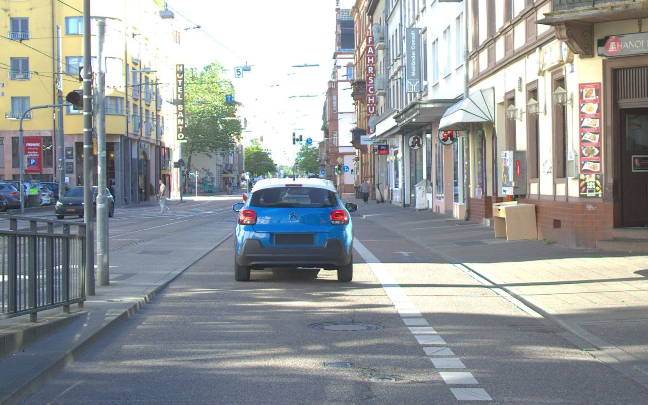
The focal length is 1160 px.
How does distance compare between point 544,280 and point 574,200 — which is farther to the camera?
point 574,200

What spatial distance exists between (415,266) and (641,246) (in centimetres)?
410

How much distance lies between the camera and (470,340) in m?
11.2

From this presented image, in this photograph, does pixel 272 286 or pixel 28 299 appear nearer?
pixel 28 299

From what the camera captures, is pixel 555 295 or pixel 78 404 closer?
pixel 78 404

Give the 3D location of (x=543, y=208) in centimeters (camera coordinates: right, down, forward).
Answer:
(479, 22, 2497)

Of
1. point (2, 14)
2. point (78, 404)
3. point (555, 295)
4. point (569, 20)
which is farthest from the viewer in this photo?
point (2, 14)

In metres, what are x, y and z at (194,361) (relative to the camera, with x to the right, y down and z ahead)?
(-1.08, 1.37, 9.79)

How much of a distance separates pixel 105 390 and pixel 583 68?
1528 cm

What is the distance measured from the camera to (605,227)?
21112 millimetres

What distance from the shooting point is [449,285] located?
16469 millimetres

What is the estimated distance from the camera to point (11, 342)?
9.01m

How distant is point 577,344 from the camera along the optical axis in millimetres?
11232

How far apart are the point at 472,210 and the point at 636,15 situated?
1900cm

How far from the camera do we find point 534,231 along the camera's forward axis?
983 inches

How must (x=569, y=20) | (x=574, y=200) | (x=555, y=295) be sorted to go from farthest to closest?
1. (x=574, y=200)
2. (x=569, y=20)
3. (x=555, y=295)

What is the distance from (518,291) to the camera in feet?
52.0

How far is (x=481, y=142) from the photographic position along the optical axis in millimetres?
35068

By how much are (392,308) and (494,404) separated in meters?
5.82

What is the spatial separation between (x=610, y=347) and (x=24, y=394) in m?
5.67

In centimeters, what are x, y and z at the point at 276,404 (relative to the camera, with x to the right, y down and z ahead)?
(-31, 140, 795)

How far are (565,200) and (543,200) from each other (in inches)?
89.0

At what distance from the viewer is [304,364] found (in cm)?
969
